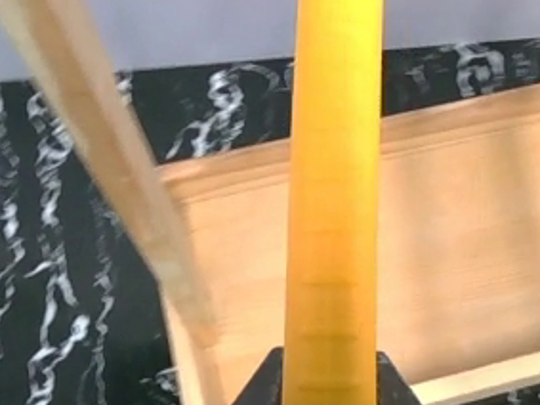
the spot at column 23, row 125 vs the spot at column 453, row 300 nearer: spot at column 453, row 300
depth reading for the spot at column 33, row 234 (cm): 65.6
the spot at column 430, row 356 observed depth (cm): 57.9
